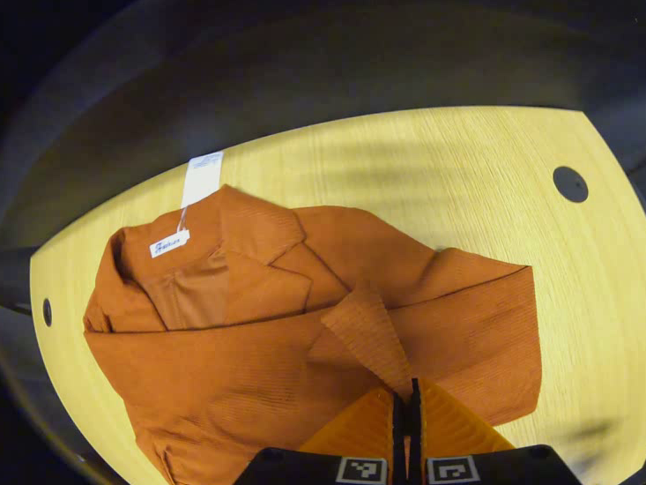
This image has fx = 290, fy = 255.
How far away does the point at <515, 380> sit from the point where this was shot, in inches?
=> That's 6.5 in.
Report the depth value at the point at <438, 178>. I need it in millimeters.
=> 249 mm from the camera.
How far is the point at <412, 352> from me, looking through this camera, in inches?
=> Looks like 7.5 in.
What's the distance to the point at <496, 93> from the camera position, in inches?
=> That's 9.4 in.
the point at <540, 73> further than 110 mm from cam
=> yep
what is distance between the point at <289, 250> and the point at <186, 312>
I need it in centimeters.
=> It comes to 13.2 cm.
